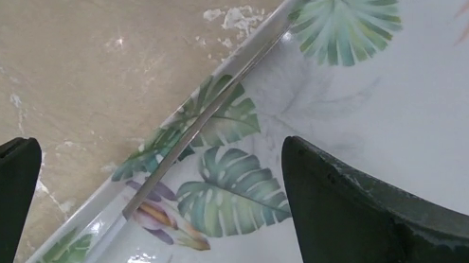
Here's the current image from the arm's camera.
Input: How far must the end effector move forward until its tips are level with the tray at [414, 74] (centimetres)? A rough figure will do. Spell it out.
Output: nine centimetres
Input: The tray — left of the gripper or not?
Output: no
